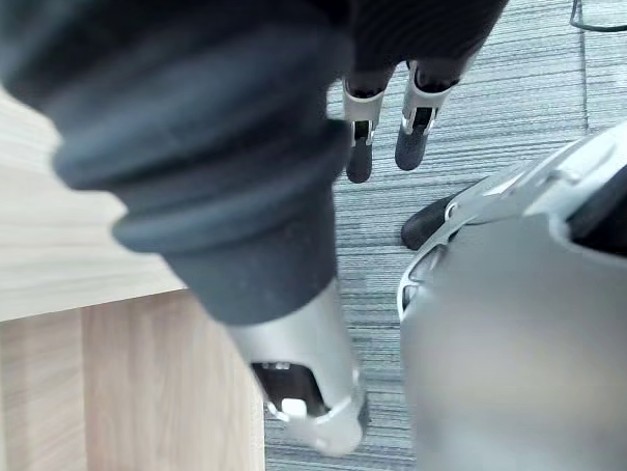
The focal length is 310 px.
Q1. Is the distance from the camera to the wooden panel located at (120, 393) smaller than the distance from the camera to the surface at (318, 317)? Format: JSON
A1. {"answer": false}

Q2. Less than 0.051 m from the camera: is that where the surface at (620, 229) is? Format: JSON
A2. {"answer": false}

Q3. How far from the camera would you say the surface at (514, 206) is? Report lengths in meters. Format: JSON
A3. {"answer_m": 0.167}

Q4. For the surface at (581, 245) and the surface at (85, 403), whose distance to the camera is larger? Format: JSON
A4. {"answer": "surface at (85, 403)"}

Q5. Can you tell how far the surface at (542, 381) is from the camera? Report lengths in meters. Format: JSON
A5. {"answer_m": 0.098}

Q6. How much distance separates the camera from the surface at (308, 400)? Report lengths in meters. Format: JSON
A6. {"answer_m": 0.069}

